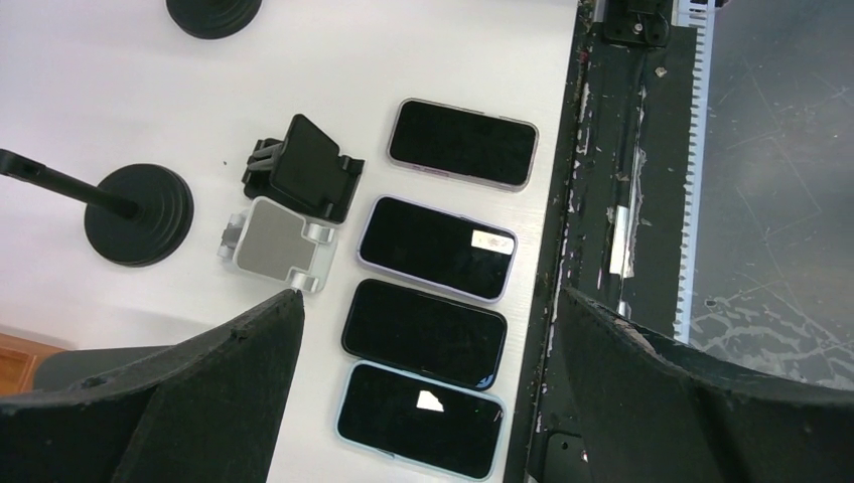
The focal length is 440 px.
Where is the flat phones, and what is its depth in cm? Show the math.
Location: (428, 312)
Edges: (349, 313), (499, 356)
Span in pixels = sqrt((499 - 349)^2 + (356 - 313)^2) = 156 px
Physical span: about 14.9 cm
Depth = focal length * physical span / span in pixels = 440 * 14.9 / 156 = 42.0 cm
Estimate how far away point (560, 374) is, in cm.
40.8
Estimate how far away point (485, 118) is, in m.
0.457
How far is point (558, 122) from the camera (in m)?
0.461
